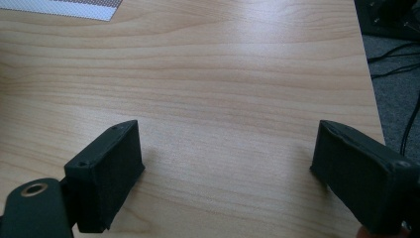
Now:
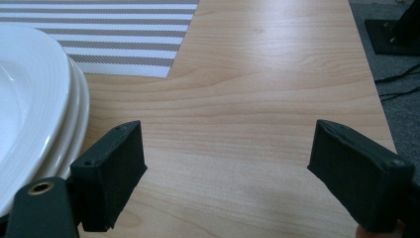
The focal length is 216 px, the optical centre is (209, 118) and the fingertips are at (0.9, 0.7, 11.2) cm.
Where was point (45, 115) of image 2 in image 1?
out of view
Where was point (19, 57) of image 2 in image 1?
out of view
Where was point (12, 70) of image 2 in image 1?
out of view
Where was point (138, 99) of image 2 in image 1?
[68, 45]
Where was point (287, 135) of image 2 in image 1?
[253, 96]
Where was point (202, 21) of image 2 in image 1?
out of view
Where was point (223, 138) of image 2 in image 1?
[171, 97]
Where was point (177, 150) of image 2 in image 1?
[111, 109]
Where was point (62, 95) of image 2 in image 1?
out of view
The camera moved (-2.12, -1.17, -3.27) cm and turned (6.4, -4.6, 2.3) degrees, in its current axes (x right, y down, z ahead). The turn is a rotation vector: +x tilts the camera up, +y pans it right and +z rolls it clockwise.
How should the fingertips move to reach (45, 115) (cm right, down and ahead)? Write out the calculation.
In image 1: out of view, so can't triangulate
Estimated depth ≈ 11.8 cm
Right of the camera = (x - centre x) × depth / focal length = (45 - 209) × 11.8 / 216 = -9.0 cm
Down from the camera = (y - centre y) × depth / focal length = (115 - 118) × 11.8 / 216 = -0.2 cm
From the fingertips = (right, down, depth) - fingertips = (-9.0, -0.2, 11.8) - (0.9, 0.7, 11.2) = (-9.9, -0.9, 0.6) cm
Between the fingers? no
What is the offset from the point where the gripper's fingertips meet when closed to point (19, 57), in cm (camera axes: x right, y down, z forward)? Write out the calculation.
In image 1: out of view, so can't triangulate
Estimated depth ≈ 15.0 cm
Right of the camera = (x - centre x) × depth / focal length = (19 - 209) × 15.0 / 216 = -13.2 cm
Down from the camera = (y - centre y) × depth / focal length = (57 - 118) × 15.0 / 216 = -4.2 cm
From the fingertips = (right, down, depth) - fingertips = (-13.2, -4.2, 15.0) - (0.9, 0.7, 11.2) = (-14.1, -4.9, 3.8) cm
Between the fingers? no
